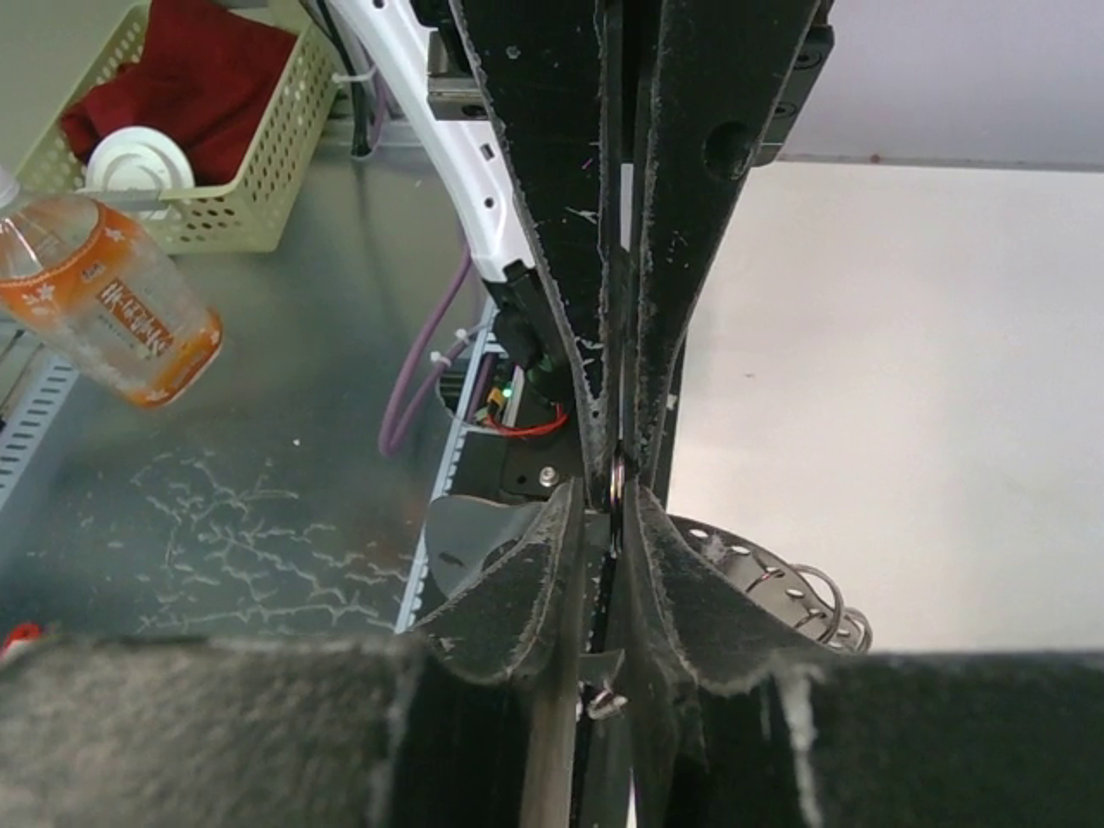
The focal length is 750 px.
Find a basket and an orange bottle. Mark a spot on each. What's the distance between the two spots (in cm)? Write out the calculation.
Basket: pixel (219, 219), depth: about 62.9 cm
Orange bottle: pixel (78, 271), depth: about 47.6 cm
Difference across the image: about 7.4 cm
Depth difference = 62.9 - 47.6 = 15.3 cm
Distance = sqrt(difference across the image^2 + depth difference^2) = sqrt(7.4^2 + 15.3^2) = 17.0 cm
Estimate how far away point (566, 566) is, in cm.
10.0
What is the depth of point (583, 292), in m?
0.13
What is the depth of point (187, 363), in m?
0.57
